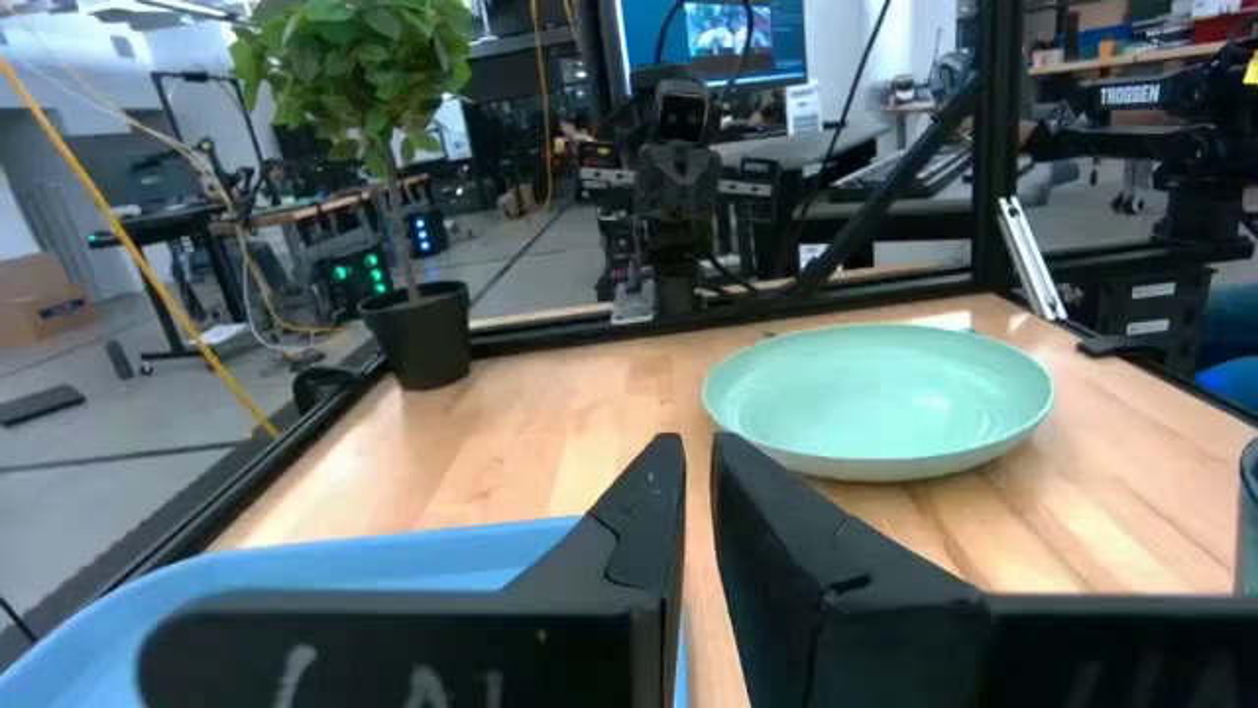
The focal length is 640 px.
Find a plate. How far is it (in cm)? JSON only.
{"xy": [867, 402], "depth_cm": 51.2}
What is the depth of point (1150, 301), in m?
0.70
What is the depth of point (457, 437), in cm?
57.4
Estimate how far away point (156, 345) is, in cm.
436.1
